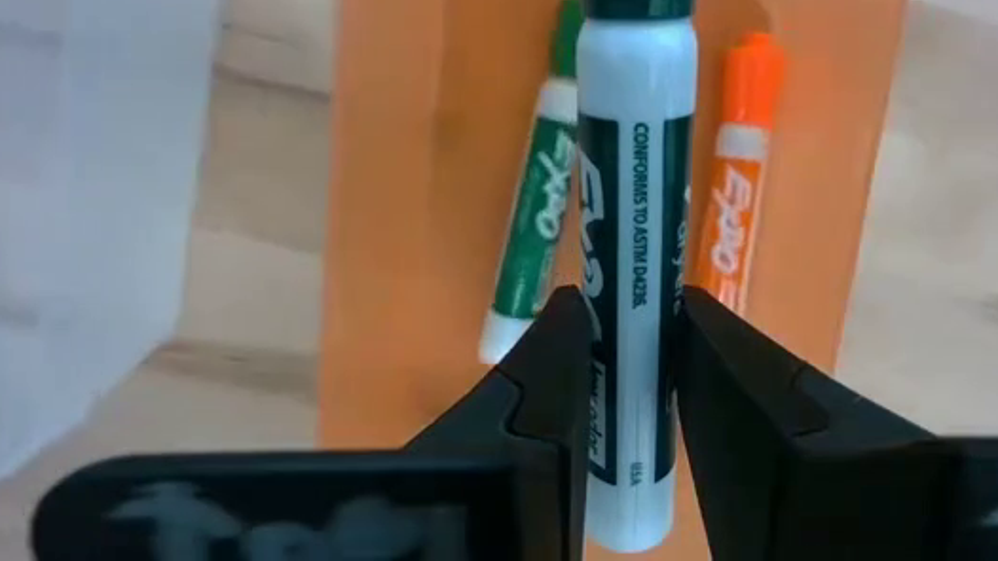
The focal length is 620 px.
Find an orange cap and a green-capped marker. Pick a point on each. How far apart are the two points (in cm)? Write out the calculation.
Orange cap: at (757, 59), depth ≈ 18.5 cm
Green-capped marker: at (541, 198), depth ≈ 19.1 cm
Offset across the image ≈ 7.7 cm
Depth offset = 19.1 − 18.5 = 0.6 cm
Total distance = √(offset across the image² + depth offset²) = √(7.7² + 0.6²) = 7.7 cm
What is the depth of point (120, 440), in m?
0.23
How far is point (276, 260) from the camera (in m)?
0.21
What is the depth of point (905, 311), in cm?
21.5
